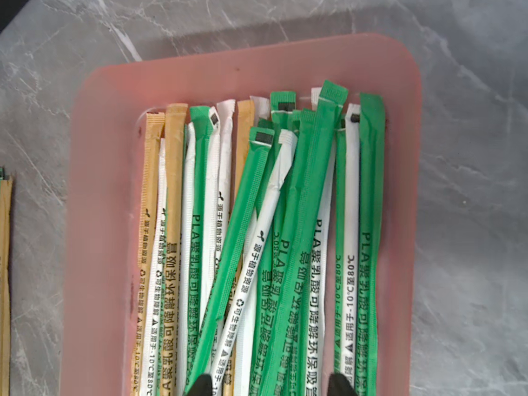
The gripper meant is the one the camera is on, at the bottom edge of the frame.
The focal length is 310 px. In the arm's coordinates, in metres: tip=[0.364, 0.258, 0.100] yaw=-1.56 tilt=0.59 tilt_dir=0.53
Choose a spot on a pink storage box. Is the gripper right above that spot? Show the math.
Pink storage box: pixel (105, 108)
Spot straight below the gripper: (319, 321)
Gap right in the picture: about -0.132 m
Gap up in the picture: about 0.117 m
Picture right, in the arm's axes = (cos(yaw), sin(yaw)) = (cos(-1.56), sin(-1.56)) = (0.011, -1.000)
Picture up, in the arm's axes = (-sin(yaw), cos(yaw)) = (1.000, 0.011)
Move = gap right * picture right + gap up * picture up = -0.132 * (0.011, -1.000) + 0.117 * (1.000, 0.011) = (0.116, 0.133) m
Target = tip + move = (0.364, 0.258) + (0.116, 0.133) = (0.480, 0.391) m
Distance to move = sqrt(0.116^2 + 0.133^2) = 0.176 m
Lined up (within 0.02 m)? 0.176 >= 0.02, so no
